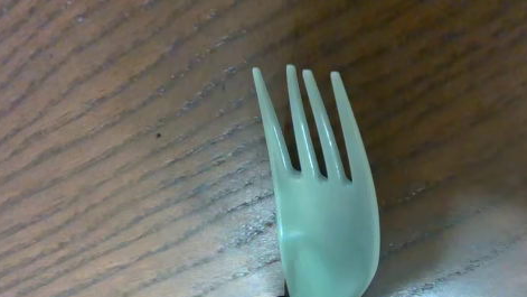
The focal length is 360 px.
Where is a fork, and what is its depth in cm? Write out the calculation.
Pixel: (326, 204)
Edge pixels: (279, 232), (378, 220)
Size in the image = sqrt((378 - 279)**2 + (232 - 220)**2) = 100 px
Real size ~ 2.4 cm
Depth = focal length * real size / size in the image = 360 * 2.4 / 100 = 8.6 cm
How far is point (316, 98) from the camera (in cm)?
7.5
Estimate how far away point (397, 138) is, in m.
0.076
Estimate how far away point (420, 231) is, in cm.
8.3
